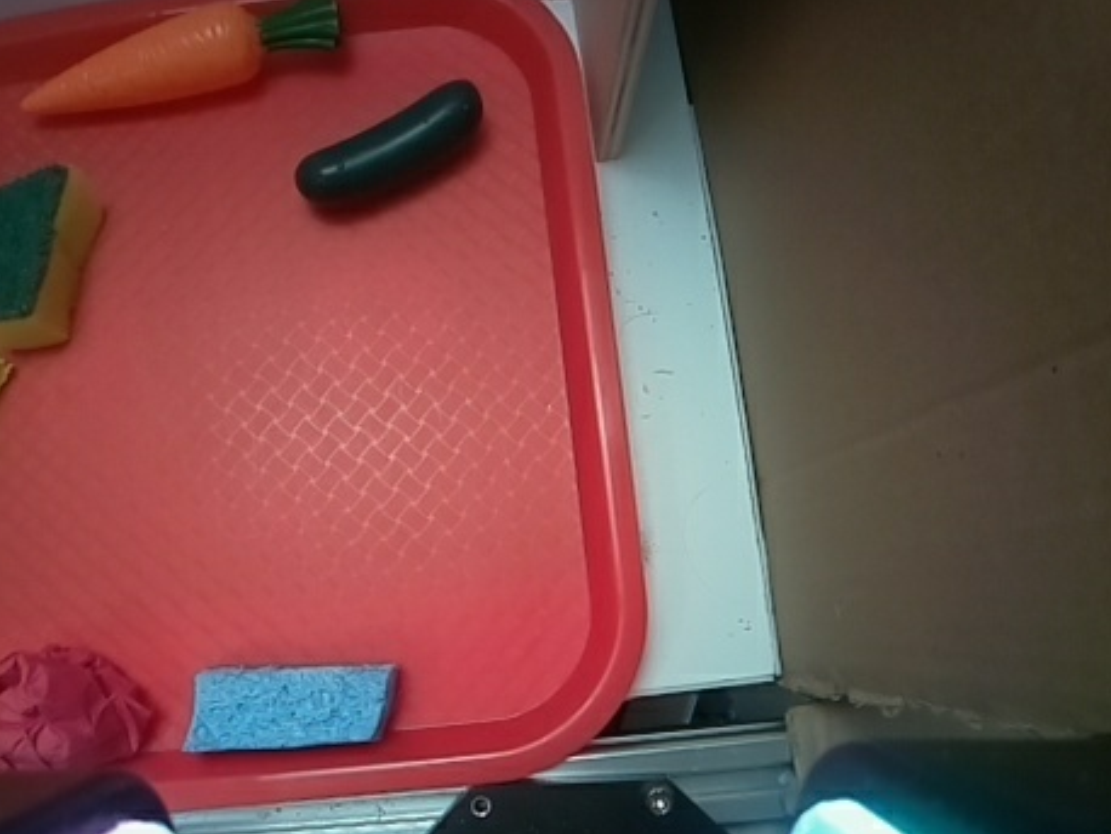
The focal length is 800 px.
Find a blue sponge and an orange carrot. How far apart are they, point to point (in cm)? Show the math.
Blue sponge: pixel (248, 706), depth ≈ 27.7 cm
Orange carrot: pixel (209, 47), depth ≈ 29.1 cm
Gap across the image ≈ 24.4 cm
Depth gap = 29.1 - 27.7 = 1.4 cm
Distance = √(gap across the image² + depth gap²) = √(24.4² + 1.4²) = 24.4 cm
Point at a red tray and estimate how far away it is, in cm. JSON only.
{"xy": [318, 440], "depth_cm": 30.2}
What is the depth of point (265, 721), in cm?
27.6
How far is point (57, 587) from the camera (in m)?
0.298
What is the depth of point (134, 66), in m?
0.293
